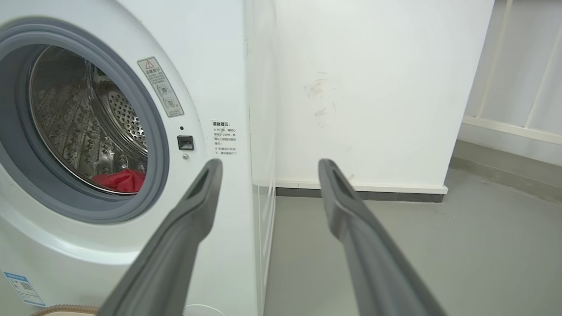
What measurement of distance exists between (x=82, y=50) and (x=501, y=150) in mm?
1819

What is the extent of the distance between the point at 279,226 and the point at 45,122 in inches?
29.70

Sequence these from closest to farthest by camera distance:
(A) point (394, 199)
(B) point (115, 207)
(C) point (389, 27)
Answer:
1. (B) point (115, 207)
2. (C) point (389, 27)
3. (A) point (394, 199)

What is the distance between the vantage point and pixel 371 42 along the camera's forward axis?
0.822 metres

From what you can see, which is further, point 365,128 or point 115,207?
point 365,128

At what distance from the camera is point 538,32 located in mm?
1086

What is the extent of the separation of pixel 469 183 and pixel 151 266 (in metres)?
1.458

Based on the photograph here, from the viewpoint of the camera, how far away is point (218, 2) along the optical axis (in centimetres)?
25.9

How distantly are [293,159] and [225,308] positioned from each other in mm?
634

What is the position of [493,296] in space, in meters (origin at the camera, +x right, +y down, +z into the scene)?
(0.560, 0.366, 0.652)

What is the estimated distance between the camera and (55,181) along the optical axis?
457mm

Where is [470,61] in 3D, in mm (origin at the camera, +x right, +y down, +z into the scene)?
(632, -324, 825)

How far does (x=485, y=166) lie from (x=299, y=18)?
114.8cm

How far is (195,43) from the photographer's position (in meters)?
0.278

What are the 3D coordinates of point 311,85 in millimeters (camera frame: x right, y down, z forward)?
(111, -266, 896)

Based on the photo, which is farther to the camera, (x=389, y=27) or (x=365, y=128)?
(x=365, y=128)

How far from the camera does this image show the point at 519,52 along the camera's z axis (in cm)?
114.7

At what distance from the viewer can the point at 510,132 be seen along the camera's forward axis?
49.49 inches

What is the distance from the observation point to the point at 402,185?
3.374 feet

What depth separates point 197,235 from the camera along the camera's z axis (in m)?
0.081

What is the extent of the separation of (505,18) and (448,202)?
0.898m

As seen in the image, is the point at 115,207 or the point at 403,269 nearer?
the point at 403,269

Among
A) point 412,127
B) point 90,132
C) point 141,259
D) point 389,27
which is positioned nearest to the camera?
point 141,259
